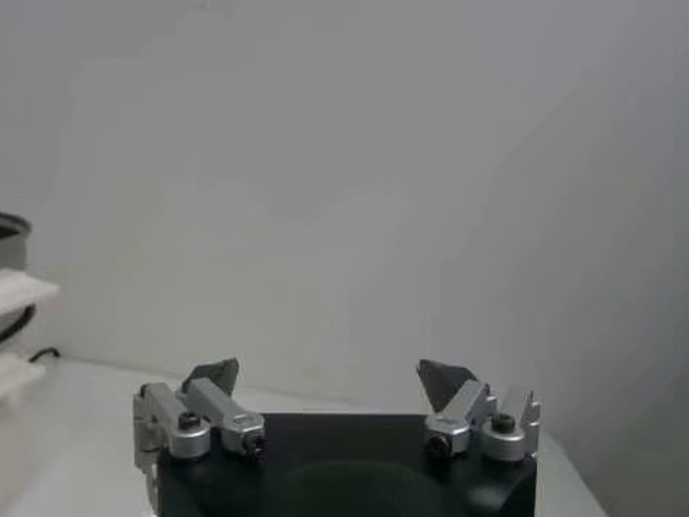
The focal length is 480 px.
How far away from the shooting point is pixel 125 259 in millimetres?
594

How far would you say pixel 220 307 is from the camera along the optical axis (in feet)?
1.950

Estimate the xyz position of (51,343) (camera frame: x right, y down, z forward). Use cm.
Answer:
(-40.6, 11.8, 62.3)

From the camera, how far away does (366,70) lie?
530 mm

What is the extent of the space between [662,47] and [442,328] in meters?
0.370

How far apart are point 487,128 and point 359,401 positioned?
359 millimetres

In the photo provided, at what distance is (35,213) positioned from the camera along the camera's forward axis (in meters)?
0.597

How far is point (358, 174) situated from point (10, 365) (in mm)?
385

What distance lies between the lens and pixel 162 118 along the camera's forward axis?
1.844ft

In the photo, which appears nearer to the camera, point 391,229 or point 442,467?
point 442,467

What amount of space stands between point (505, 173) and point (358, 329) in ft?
0.812

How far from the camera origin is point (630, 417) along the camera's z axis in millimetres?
583

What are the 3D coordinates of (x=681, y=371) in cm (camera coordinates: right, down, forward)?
(38.2, 12.8, 56.7)

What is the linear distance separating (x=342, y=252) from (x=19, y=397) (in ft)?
1.162

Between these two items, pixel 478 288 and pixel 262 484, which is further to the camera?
pixel 478 288

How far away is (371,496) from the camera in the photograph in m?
0.126

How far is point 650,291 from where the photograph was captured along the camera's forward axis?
55.2 cm

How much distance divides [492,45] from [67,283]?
1.956 ft

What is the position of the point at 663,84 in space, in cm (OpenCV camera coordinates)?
(32.7, -17.9, 51.1)

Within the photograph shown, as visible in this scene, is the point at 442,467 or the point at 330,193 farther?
the point at 330,193

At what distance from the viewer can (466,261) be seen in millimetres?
560
